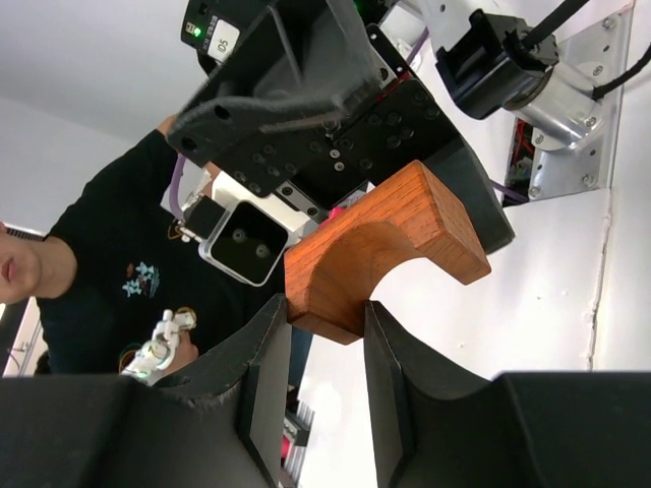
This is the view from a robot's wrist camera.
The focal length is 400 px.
From the viewpoint of this photo, the surface at (259, 238) is 24.7 cm away.
The segment joining the surface at (445, 189) and the surface at (95, 317) has a length of 95.1 cm.
The depth at the surface at (445, 189) is 12.9 cm.
The distance from the camera to the surface at (95, 317) is 87.7 cm.
From the surface at (277, 290) to the surface at (219, 220) it is 84.3 cm.
Measured in 3D, the distance from the surface at (48, 120) to the surface at (259, 238) is 254.4 cm.
